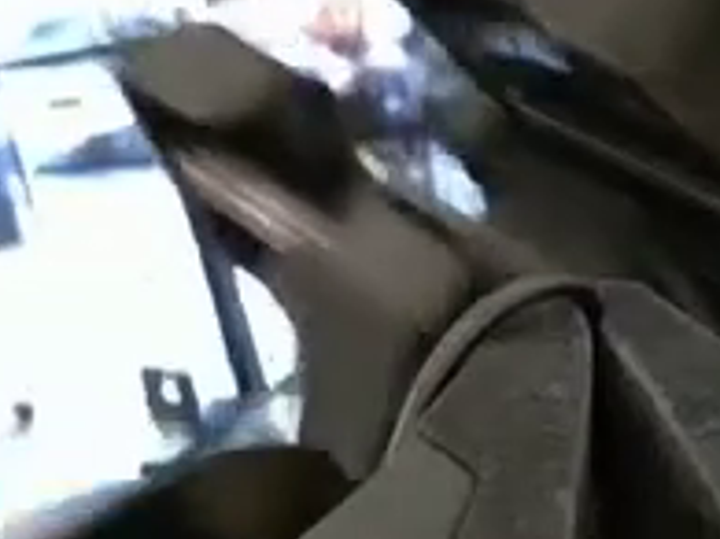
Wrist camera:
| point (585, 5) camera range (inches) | 5.4 |
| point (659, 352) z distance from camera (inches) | 3.4 |
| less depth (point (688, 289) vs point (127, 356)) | point (688, 289) |
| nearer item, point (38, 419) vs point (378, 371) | point (378, 371) |
